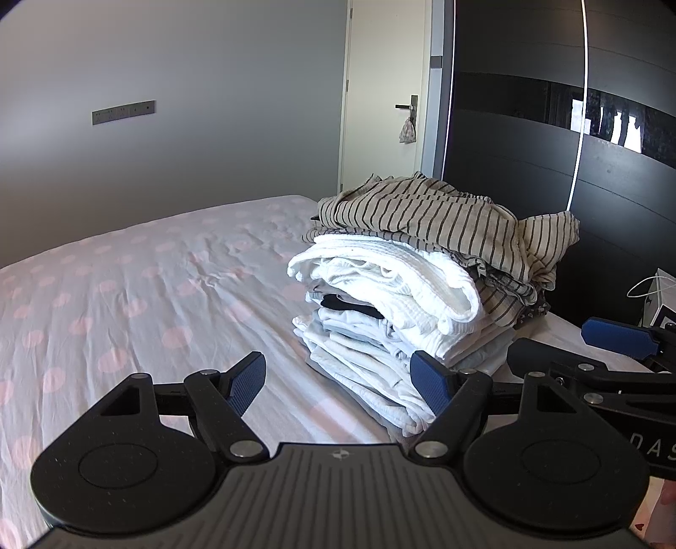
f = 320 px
Compare the depth of the spot at 171,222 and the spot at 418,163; which is closer to the camera?
A: the spot at 171,222
B: the spot at 418,163
Answer:
A
Find the distance between the spot at 591,193 and the camera.
A: 1.139 m
B: 0.519 m
Answer:
A
Please tell me the depth of the spot at 319,87 as seen from the camera.
A: 3.167 m
B: 2.045 m
C: 4.905 m
D: 1.320 m
Answer:
B
What distance is the spot at 194,308 from the camera at?
A: 0.637 m
B: 0.934 m
Answer:
A
How far away from the viewer does the spot at 478,179 sit?
A: 1.674 m
B: 0.764 m
Answer:
A
How far away does the spot at 133,419 sit from the point where this was shot?
A: 0.120 m
B: 0.060 m
Answer:
B
